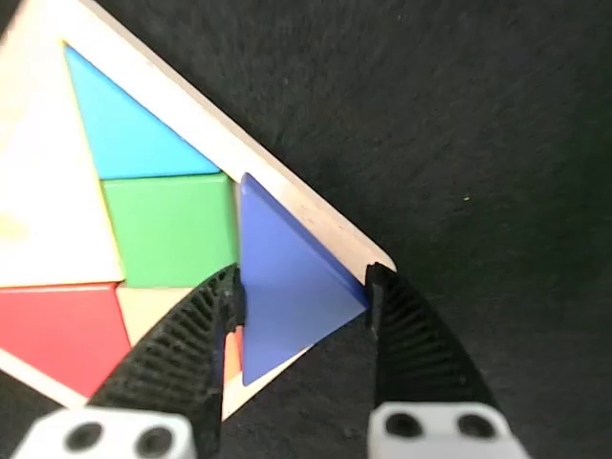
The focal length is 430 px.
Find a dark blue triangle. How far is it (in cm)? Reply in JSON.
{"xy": [288, 277], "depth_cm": 11.7}
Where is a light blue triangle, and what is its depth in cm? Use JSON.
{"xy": [135, 129], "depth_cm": 11.9}
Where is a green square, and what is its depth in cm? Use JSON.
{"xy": [167, 230], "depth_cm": 13.0}
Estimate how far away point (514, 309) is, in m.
0.145
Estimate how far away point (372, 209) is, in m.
0.131
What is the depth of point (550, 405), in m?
0.162
